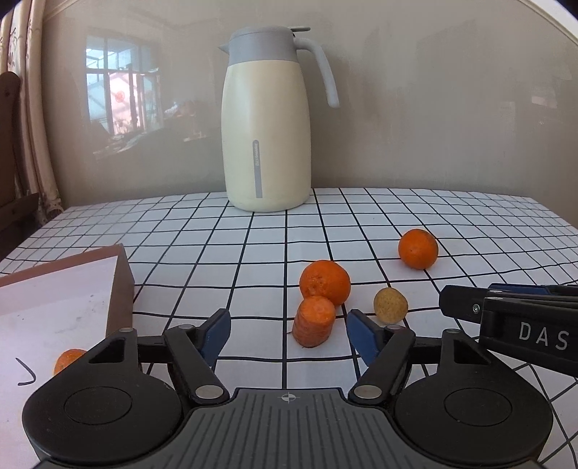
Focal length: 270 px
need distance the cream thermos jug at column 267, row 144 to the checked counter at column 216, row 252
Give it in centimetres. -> 15.2 centimetres
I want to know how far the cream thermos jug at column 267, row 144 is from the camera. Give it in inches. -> 12.9 inches
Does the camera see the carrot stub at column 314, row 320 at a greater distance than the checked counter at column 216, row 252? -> no
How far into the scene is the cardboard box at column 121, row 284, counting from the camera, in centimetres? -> 18.8 centimetres
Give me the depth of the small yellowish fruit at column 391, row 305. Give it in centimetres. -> 18.0 centimetres
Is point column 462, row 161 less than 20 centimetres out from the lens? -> no
